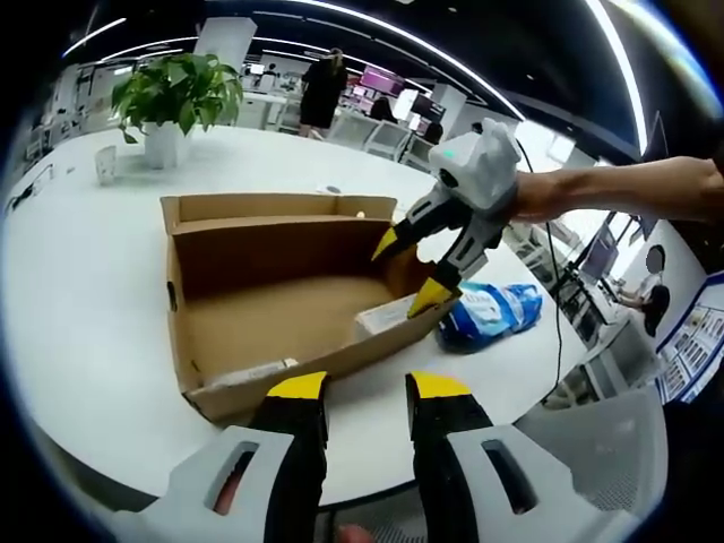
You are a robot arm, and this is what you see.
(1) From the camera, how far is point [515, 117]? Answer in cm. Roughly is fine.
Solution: Depth: 426 centimeters.
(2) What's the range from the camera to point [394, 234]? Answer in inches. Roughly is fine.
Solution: I'd say 11 inches.
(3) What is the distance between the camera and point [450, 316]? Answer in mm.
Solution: Point [450, 316] sits about 330 millimeters away.
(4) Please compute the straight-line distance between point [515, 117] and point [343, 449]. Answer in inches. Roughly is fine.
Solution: Best guess: 266 inches.
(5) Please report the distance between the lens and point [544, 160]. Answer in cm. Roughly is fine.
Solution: Roughly 379 centimeters.
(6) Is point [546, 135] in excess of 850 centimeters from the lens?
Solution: no
